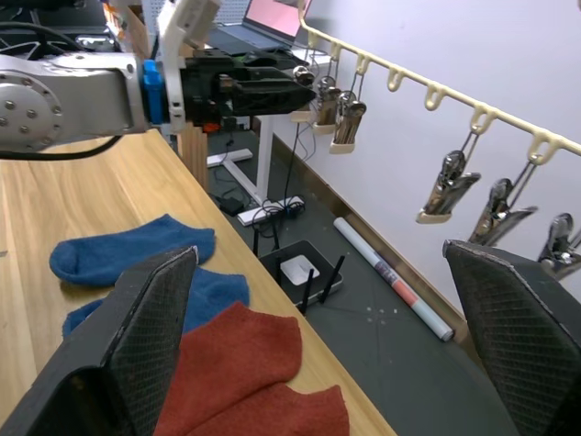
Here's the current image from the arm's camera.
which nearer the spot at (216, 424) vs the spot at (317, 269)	spot at (216, 424)
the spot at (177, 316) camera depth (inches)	3.5
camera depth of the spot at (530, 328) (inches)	2.7
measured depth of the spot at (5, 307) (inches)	13.6
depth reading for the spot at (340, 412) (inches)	11.8
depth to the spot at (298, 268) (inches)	47.7
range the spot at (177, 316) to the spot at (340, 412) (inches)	10.3
